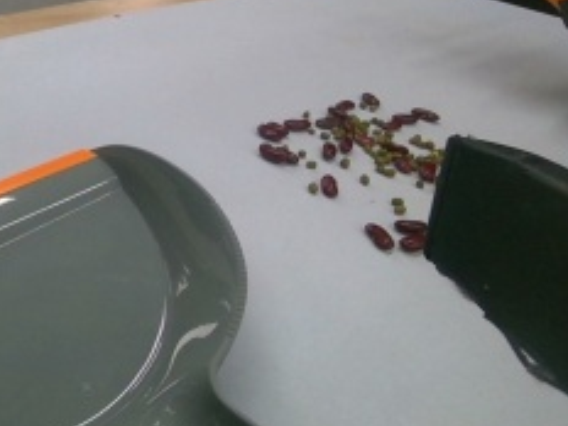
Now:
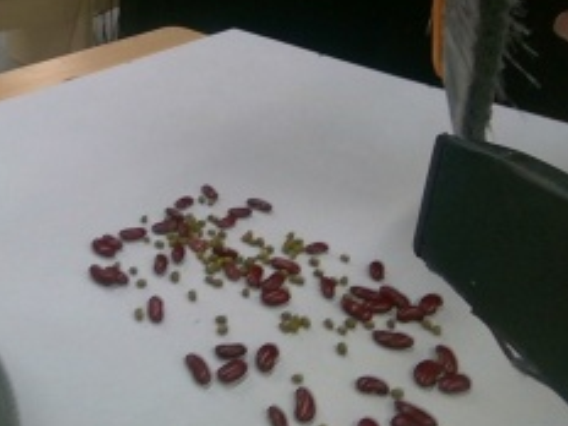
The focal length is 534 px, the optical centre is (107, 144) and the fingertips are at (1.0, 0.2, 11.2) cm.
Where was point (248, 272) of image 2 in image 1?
[420, 168]
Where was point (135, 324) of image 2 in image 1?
[310, 196]
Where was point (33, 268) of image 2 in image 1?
[202, 141]
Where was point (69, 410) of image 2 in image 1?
[256, 252]
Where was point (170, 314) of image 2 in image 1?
[344, 192]
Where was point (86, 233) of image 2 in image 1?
[251, 120]
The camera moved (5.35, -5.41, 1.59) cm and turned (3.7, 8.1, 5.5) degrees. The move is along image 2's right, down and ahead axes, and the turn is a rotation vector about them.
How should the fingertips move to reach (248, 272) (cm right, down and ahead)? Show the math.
In image 1: (420, 168)
Lens distortion: small
With the camera's turn undone = (420, 168) rotated by (-3.7, -8.1, -5.5) degrees = (329, 175)
Disparity in y = 175 - 272 = -97 px
Pixels from centre = 175 - 144 = 31 px
Depth = (focal length * move down - pixels from centre * move ahead) / disparity = (534 * (-5.41) - 31 * 1.59) / (-97) = (-2888.94 - 49.29) / (-97) = -2938.23 / (-97) = 30.3 cm
Right of the camera = (x - centre x) * depth / focal length = (248 - 107) * 30.3 / 534 = 8.0 cm
Down from the camera = (y - centre y) * depth / focal length = (272 - 144) * 30.3 / 534 = 7.3 cm
From the fingertips = (right, down, depth) - fingertips = (8.0, 7.3, 30.3) - (1.0, 0.2, 11.2) = (7.0, 7.1, 19.1) cm
Between the fingers? no
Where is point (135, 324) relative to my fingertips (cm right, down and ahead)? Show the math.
In image 1: (310, 196)
Lens distortion: small
With the camera's turn undone = (310, 196) rotated by (-3.7, -8.1, -5.5) degrees = (234, 213)
Disparity in y = 213 - 324 = -111 px
Pixels from centre = 213 - 144 = 69 px
Depth = (focal length * move down - pixels from centre * move ahead) / disparity = (534 * (-5.41) - 69 * 1.59) / (-111) = (-2888.94 - 109.71) / (-111) = -2998.65 / (-111) = 27.0 cm
Right of the camera = (x - centre x) * depth / focal length = (135 - 107) * 27.0 / 534 = 1.4 cm
Down from the camera = (y - centre y) * depth / focal length = (324 - 144) * 27.0 / 534 = 9.1 cm
From the fingertips = (right, down, depth) - fingertips = (1.4, 9.1, 27.0) - (1.0, 0.2, 11.2) = (0.4, 8.9, 15.8) cm
Between the fingers? no
